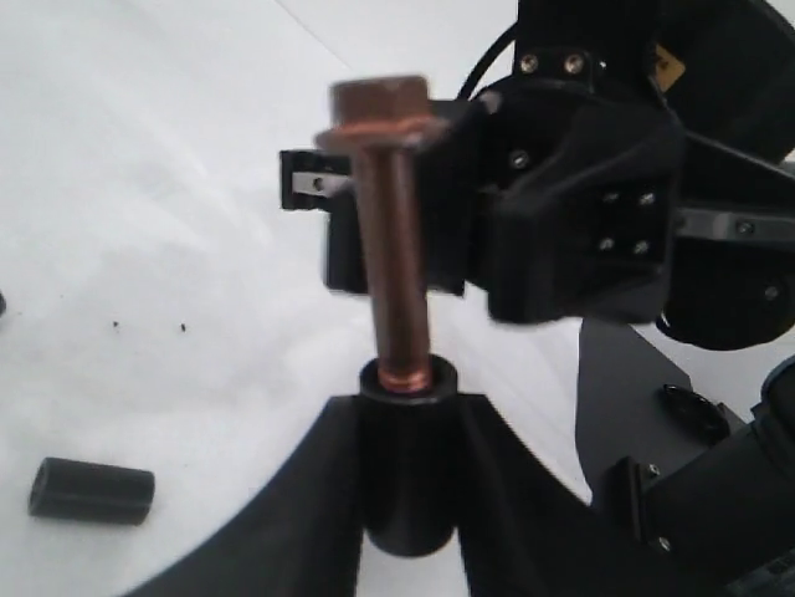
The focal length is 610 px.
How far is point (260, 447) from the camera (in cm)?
26.0
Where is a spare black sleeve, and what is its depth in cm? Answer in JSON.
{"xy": [91, 490], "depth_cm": 19.0}
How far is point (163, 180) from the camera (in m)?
0.350
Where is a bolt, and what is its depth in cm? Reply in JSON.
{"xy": [391, 238], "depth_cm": 9.1}
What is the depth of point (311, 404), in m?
0.297
